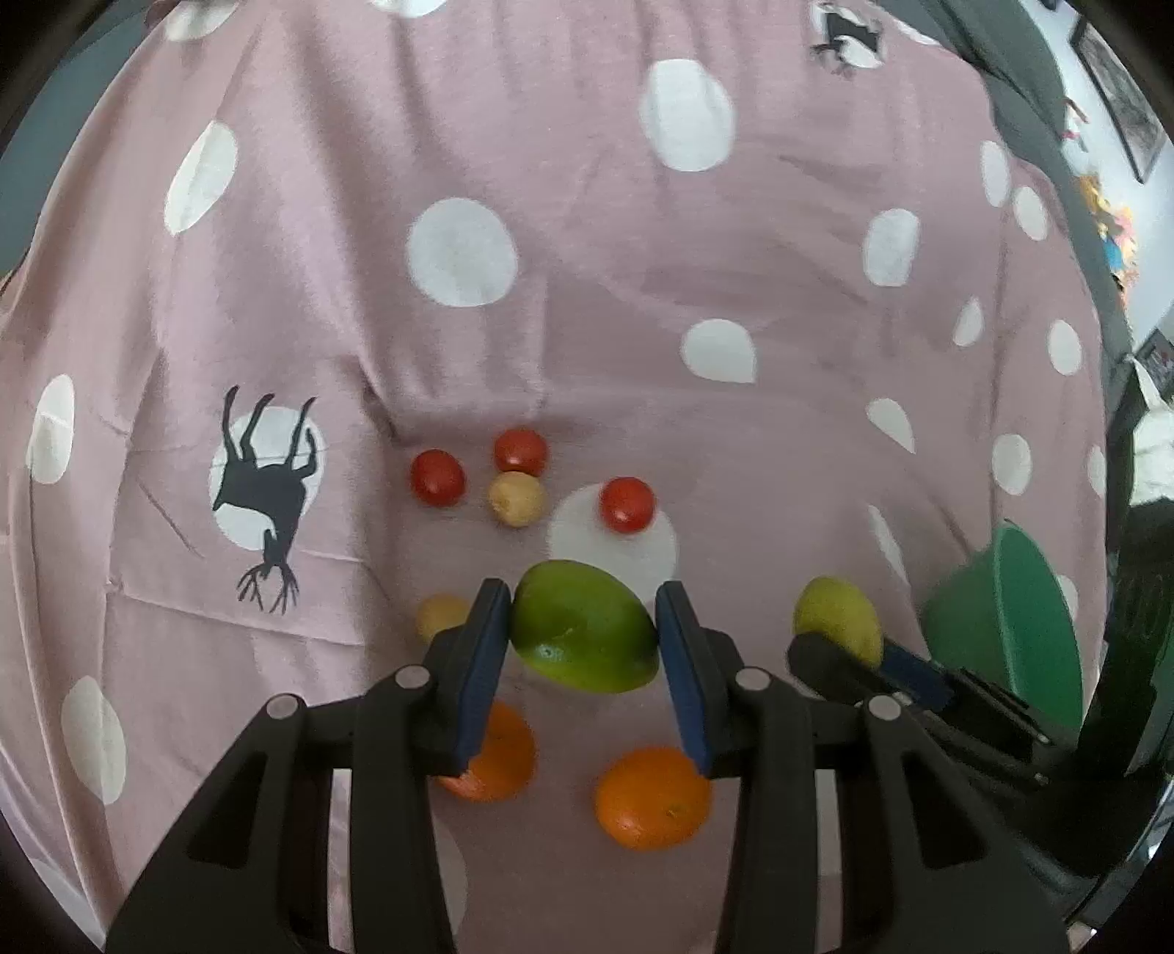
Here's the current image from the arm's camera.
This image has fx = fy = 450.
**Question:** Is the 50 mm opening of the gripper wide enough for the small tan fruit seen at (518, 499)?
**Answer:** yep

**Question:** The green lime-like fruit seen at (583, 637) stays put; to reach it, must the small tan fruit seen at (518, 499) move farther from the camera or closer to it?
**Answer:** closer

